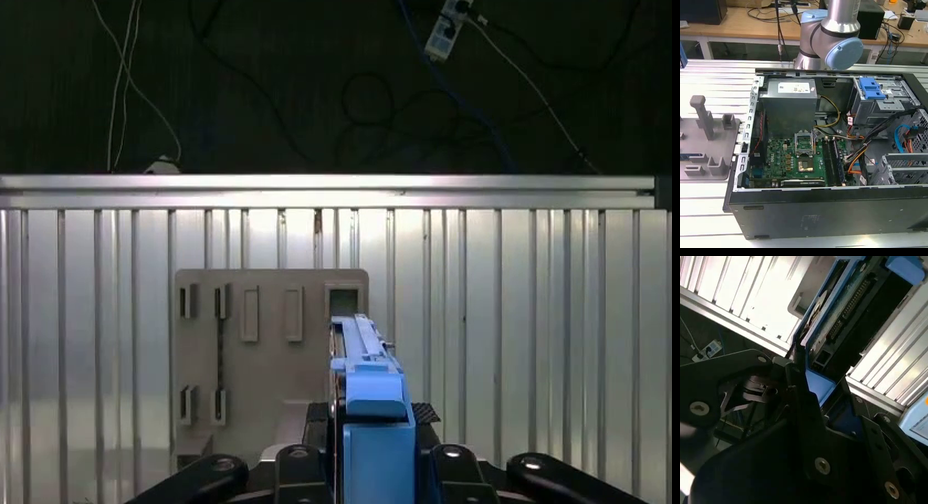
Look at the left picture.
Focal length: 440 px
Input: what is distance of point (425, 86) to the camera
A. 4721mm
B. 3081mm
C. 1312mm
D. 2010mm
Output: C.
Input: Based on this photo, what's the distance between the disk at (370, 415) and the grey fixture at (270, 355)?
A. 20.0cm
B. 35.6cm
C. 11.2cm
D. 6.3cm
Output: B.
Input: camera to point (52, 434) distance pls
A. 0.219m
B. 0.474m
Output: B.
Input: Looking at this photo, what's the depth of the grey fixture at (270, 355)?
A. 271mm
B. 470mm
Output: B.
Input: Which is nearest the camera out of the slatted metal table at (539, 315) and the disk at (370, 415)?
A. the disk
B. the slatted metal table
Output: A.
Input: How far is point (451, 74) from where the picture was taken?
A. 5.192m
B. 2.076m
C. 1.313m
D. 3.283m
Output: C.
